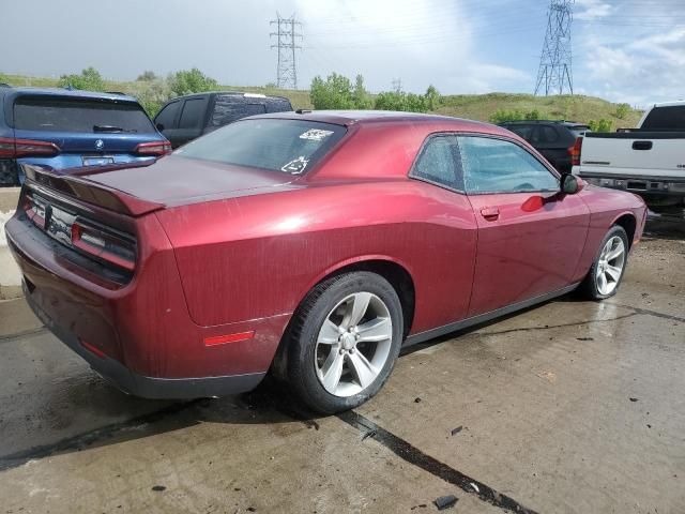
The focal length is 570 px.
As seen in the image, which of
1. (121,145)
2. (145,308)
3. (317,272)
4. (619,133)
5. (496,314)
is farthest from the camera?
(619,133)

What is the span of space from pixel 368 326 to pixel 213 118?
6388 mm

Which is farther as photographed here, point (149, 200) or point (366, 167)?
point (366, 167)

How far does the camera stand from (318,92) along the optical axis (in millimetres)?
75438

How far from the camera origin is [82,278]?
2408mm

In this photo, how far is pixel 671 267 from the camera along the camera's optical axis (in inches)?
253

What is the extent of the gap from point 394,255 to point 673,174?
20.5 feet

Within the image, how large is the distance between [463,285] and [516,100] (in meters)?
67.7

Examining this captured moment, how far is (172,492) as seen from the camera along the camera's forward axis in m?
2.34

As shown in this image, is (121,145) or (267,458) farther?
(121,145)

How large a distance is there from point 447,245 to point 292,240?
1.08 m

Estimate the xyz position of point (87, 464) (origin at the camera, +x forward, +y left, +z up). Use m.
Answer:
(2.51, 1.12, -0.91)

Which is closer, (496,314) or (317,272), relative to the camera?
(317,272)

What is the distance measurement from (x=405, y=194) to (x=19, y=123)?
12.6ft

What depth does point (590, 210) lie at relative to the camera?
4473mm

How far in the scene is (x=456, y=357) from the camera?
3.75 m

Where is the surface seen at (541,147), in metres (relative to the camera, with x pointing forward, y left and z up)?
(13.75, -4.76, 2.63)

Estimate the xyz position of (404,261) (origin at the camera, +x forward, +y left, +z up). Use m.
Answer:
(3.03, -0.32, -0.03)

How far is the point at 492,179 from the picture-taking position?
369 cm

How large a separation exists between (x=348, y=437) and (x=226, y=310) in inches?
35.8

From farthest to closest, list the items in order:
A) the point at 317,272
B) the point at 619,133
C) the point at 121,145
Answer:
the point at 619,133 > the point at 121,145 > the point at 317,272

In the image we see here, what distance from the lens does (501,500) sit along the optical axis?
2.35m

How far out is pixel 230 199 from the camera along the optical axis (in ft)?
8.06
